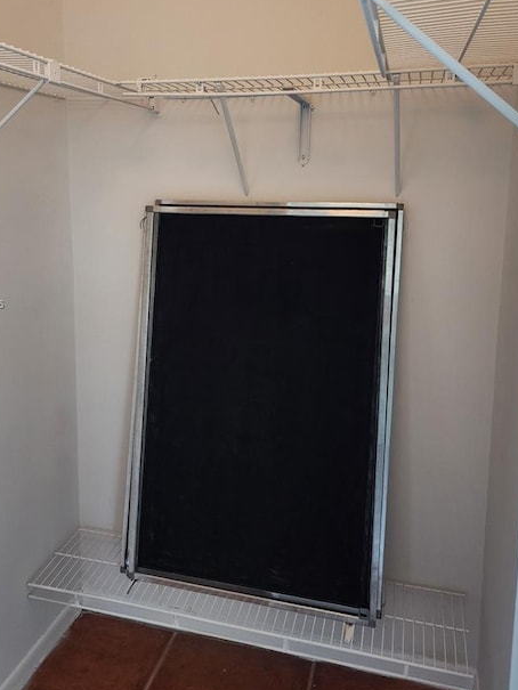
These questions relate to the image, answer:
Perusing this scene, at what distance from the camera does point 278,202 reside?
2005 millimetres

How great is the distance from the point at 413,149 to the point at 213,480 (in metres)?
1.19

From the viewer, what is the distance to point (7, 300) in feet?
6.06

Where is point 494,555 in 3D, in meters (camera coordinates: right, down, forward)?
(0.64, 0.57, 1.83)

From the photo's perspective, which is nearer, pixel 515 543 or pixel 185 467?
pixel 515 543

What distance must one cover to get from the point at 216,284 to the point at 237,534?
790 mm

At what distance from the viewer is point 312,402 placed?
200cm

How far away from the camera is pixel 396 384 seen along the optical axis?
2059 millimetres

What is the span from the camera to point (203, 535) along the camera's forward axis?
209 centimetres

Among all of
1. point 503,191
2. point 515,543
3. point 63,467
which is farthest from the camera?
point 63,467

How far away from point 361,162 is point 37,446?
1.36 meters

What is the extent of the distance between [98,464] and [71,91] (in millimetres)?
1300

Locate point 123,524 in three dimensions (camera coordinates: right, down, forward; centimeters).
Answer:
(-45, 60, 217)

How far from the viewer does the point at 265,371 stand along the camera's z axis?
2.03 metres

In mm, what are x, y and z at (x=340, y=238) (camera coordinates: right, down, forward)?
(247, -324, 1959)

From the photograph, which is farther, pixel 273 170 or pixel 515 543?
pixel 273 170

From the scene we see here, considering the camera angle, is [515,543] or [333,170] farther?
[333,170]

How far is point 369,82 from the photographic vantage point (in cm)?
187

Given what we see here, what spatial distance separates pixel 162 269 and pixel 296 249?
0.45 meters

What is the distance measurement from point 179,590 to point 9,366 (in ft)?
2.94

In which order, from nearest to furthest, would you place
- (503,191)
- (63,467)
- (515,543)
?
(515,543) < (503,191) < (63,467)

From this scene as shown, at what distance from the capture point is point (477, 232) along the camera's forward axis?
1.91 m

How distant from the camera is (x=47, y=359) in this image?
2.10 metres
